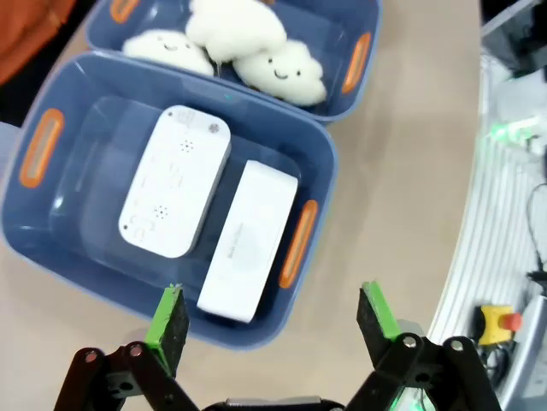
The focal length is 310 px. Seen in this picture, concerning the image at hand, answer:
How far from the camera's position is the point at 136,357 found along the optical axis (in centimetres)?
8.6

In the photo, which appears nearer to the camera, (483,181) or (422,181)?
(422,181)

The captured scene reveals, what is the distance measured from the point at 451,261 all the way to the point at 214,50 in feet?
1.290

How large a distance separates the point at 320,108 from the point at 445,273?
0.894ft

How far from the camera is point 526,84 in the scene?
480mm

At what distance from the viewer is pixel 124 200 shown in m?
0.309

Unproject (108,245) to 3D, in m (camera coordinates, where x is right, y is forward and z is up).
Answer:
(-0.177, 0.302, -0.038)

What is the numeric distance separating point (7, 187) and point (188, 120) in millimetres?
190

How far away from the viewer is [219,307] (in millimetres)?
244

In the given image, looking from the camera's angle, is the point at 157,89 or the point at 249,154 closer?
the point at 157,89

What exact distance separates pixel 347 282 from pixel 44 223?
1.154ft

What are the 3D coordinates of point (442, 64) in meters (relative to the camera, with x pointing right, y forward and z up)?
(0.264, 0.397, 0.227)

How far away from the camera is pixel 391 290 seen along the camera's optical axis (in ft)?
1.165

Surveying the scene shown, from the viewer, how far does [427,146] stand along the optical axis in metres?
0.379

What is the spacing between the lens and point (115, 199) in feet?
1.010

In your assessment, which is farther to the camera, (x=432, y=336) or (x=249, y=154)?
(x=432, y=336)

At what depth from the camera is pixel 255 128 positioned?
299 mm

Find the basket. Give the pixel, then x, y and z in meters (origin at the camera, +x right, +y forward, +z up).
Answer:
(103, 283), at (-0.153, 0.246, -0.066)
